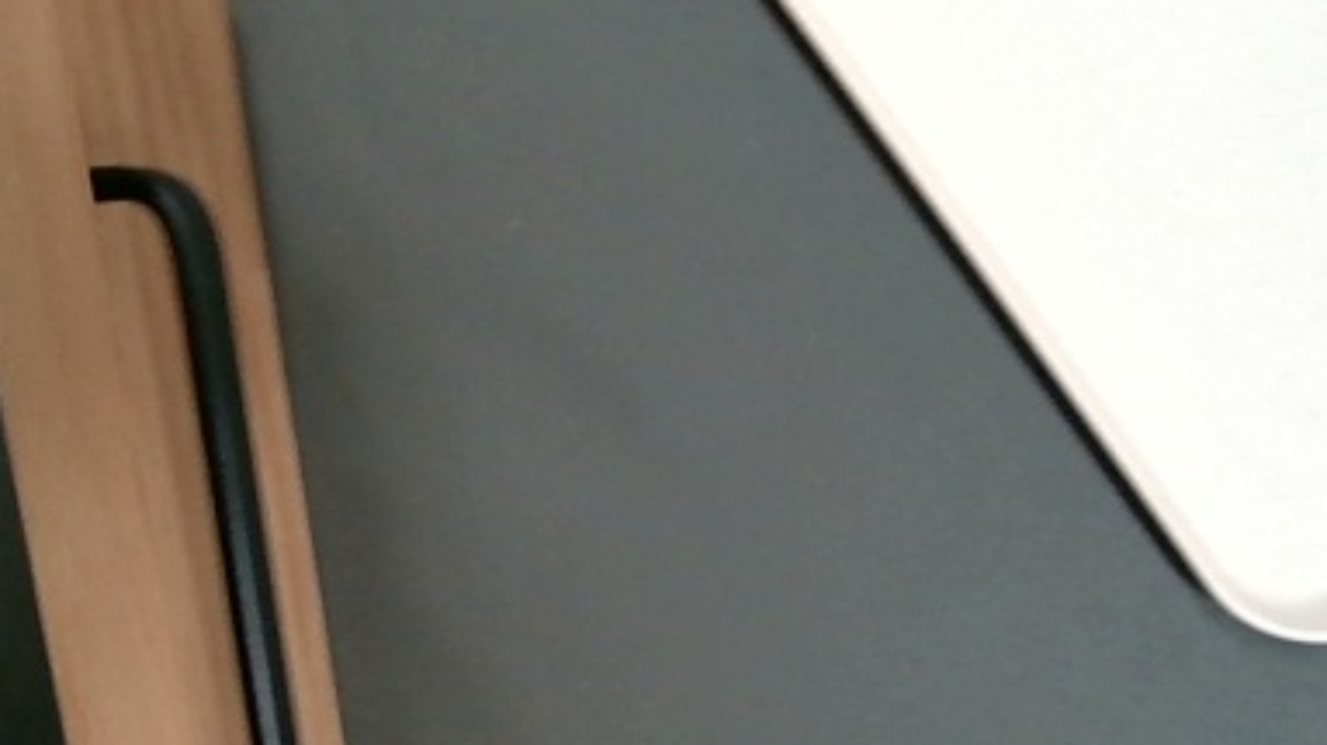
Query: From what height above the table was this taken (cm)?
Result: The camera is at 38.3 centimeters.
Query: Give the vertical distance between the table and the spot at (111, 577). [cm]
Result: It's 18.1 centimeters up.
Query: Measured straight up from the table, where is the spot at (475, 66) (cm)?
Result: Its height is 0.0 centimeters.
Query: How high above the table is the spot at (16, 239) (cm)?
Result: Its height is 18.6 centimeters.
